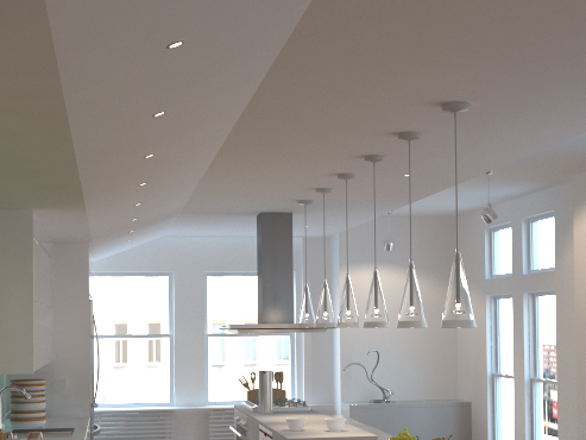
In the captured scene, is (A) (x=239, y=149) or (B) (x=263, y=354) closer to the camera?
(A) (x=239, y=149)

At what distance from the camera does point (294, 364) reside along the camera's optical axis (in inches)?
461

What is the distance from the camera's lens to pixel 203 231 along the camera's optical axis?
10.8 meters

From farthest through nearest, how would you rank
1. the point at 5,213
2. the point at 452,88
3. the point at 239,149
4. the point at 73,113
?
1. the point at 5,213
2. the point at 239,149
3. the point at 452,88
4. the point at 73,113

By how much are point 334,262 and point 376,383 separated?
4.64ft

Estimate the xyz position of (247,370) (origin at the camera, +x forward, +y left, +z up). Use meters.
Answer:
(11.64, 0.50, -1.67)

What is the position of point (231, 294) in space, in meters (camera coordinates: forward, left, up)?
(11.72, 0.69, -0.83)

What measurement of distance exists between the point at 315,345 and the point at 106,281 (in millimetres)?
2403

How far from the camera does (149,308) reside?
11.6 m

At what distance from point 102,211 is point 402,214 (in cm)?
497

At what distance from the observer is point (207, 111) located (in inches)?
176

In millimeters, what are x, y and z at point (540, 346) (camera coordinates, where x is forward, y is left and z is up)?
(9516, -2243, -1149)

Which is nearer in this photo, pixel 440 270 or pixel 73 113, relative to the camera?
pixel 73 113

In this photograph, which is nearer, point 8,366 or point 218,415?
point 8,366

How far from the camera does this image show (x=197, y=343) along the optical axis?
1147 centimetres

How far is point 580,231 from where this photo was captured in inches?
323

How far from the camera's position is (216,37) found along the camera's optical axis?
3235 millimetres

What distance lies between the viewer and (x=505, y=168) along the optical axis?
7.91 metres

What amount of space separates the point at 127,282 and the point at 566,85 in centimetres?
785

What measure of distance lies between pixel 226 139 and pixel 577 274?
12.6 feet

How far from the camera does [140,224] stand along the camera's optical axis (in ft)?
28.7

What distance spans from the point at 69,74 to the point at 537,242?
712 centimetres

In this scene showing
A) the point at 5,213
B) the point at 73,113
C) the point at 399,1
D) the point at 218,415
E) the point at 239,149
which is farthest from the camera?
the point at 218,415
